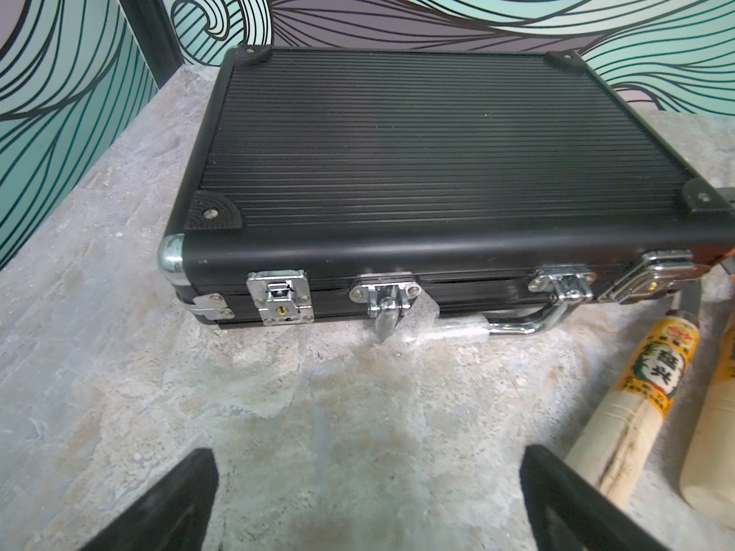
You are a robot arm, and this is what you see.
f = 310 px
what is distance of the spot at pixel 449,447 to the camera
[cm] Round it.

The distance between the lens and the spot at pixel 449,447 is 15 cm.

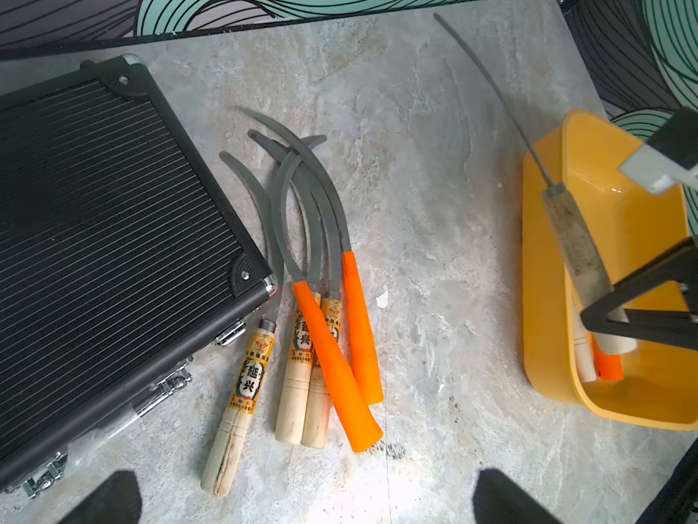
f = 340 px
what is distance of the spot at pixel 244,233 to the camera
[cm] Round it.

The distance between the lens and the spot at pixel 244,233 is 26 cm.

